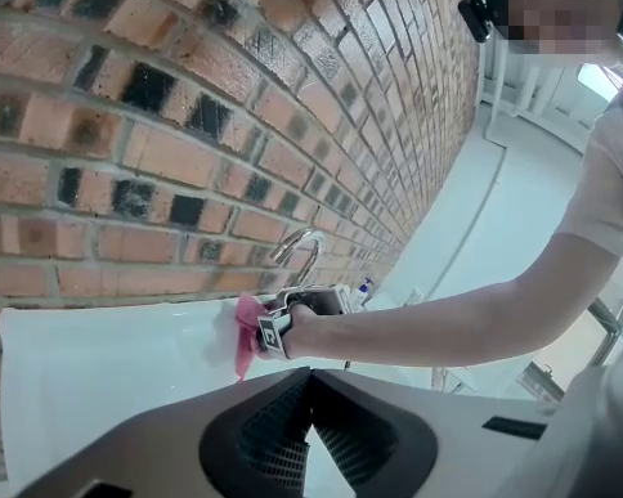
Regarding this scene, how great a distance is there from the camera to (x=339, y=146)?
38.6cm

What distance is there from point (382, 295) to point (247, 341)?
4.335ft

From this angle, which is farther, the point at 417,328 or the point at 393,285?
the point at 393,285

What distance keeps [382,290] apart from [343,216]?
1239 mm

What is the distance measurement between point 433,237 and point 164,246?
5.517 feet

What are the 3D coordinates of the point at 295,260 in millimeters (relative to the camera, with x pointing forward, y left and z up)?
(498, 42, -30)

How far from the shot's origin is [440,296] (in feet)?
4.419

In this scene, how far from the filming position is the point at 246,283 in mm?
409

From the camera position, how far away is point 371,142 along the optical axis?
1.482ft

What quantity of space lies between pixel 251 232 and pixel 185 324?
0.206m

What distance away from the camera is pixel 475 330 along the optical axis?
16.0 centimetres

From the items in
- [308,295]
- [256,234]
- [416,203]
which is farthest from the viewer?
[416,203]

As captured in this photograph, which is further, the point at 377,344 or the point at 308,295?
the point at 308,295

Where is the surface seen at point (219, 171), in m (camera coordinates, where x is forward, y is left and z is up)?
(0.250, 0.127, 0.109)

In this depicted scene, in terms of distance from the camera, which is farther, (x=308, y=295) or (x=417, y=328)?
(x=308, y=295)

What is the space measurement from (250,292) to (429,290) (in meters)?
1.477

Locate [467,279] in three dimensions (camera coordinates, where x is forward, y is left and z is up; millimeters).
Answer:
(1256, -1222, -215)

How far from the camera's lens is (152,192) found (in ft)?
0.647

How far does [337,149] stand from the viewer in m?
0.389

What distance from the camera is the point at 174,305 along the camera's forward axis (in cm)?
29.2

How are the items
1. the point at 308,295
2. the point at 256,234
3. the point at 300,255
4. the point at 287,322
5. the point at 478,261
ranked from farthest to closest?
the point at 478,261 > the point at 300,255 > the point at 256,234 > the point at 308,295 > the point at 287,322

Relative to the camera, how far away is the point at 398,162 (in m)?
0.619

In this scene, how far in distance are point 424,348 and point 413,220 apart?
125.0 cm
